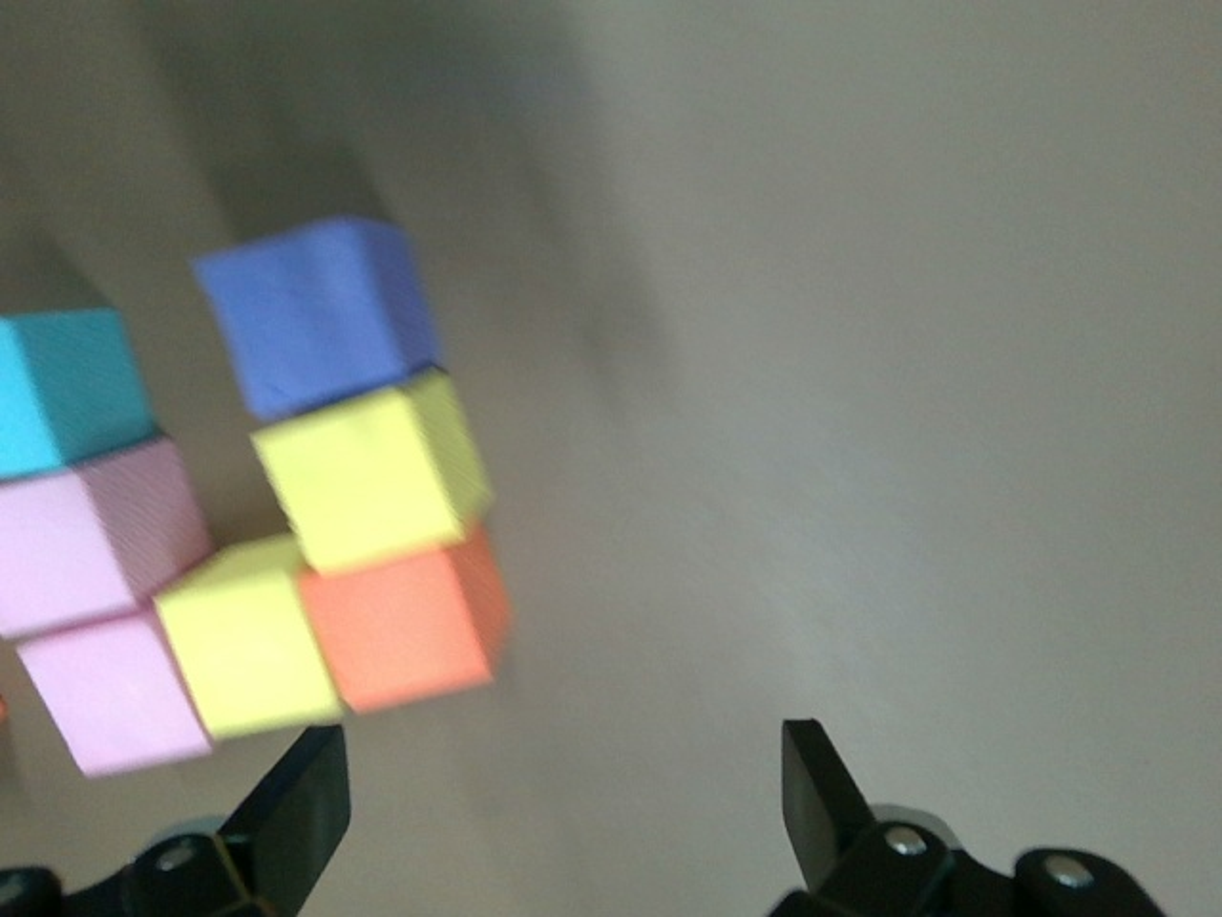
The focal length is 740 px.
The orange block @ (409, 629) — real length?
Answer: 8.7cm
